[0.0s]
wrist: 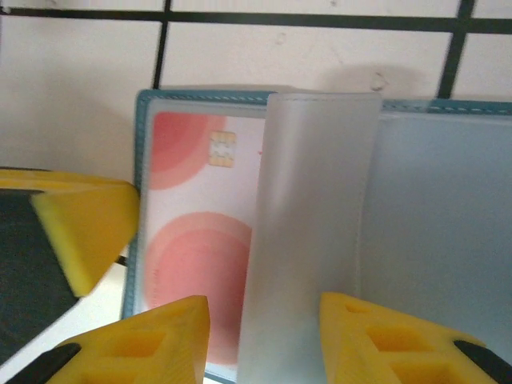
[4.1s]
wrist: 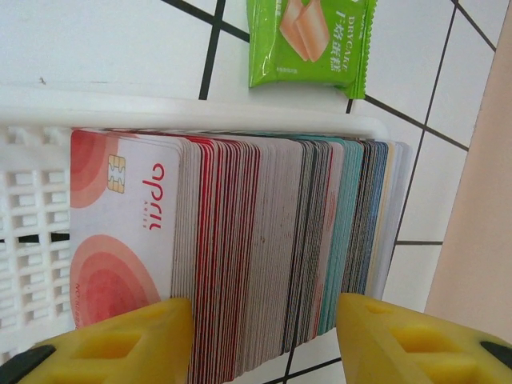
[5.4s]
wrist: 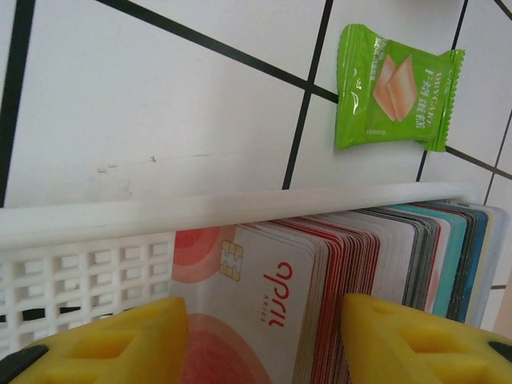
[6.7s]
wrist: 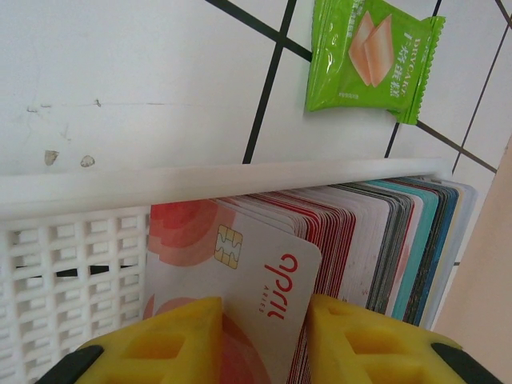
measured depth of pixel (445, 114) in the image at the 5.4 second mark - 0.17 metres
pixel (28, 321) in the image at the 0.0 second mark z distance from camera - 0.09 metres
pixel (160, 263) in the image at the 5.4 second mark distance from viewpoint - 0.11 metres
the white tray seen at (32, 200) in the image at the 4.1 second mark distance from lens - 0.11 metres
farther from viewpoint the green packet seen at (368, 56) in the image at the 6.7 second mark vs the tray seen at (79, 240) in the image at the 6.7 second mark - The green packet
